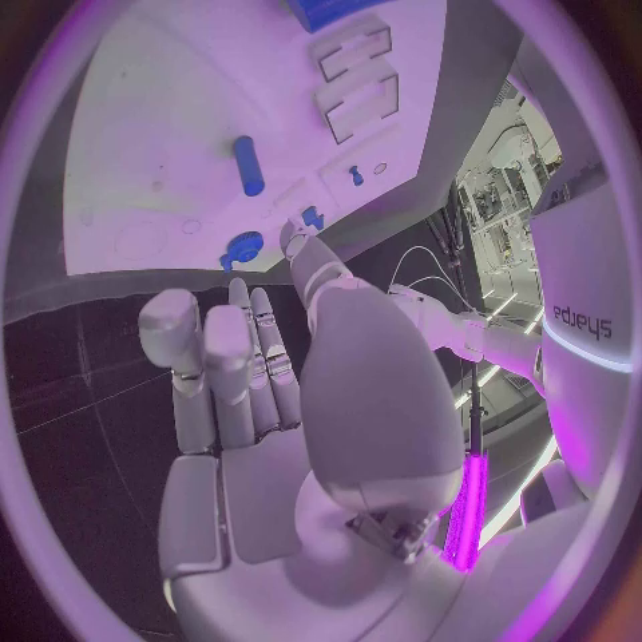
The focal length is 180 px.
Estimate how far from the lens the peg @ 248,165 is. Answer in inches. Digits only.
4.4

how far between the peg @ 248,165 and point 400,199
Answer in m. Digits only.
0.383

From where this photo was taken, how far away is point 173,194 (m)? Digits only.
0.127

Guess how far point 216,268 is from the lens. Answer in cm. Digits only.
30.5

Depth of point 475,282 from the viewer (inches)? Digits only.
41.5

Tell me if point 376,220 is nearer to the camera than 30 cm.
Nope

